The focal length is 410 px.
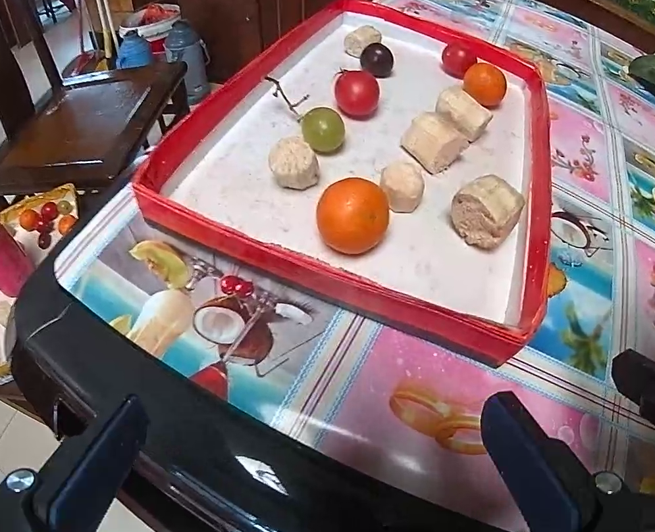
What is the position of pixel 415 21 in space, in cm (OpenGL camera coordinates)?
(8.3, 22.7, -32.0)

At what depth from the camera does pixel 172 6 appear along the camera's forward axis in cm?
143.5

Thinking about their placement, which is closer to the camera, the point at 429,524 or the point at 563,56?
the point at 429,524

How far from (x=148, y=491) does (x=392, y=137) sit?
0.239 m

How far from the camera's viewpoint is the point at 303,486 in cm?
13.7

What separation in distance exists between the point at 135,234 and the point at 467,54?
0.287m

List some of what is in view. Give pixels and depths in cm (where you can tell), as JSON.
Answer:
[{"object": "red-rimmed white tray", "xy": [253, 223]}, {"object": "small red fruit", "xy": [457, 57], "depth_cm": 29.3}, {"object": "stem", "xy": [284, 97], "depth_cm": 24.7}, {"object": "red tomato", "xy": [357, 93], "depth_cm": 24.2}, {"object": "dark plum", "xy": [376, 59], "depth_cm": 27.8}, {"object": "wooden chair", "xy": [55, 114], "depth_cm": 71.8}]

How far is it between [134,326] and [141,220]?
0.197 ft

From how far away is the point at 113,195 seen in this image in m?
0.205

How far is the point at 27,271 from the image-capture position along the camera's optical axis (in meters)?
0.468

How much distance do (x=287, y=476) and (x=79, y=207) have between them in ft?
1.934

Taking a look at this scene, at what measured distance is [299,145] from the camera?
0.201 meters

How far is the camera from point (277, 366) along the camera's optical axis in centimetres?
16.6

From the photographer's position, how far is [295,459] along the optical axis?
0.143 metres

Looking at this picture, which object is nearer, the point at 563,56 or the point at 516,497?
the point at 516,497

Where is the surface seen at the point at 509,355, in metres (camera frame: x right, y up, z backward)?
(0.077, -0.037, -0.157)

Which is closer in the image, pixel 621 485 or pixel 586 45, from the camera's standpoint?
pixel 621 485

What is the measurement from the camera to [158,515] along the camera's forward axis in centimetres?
13.5
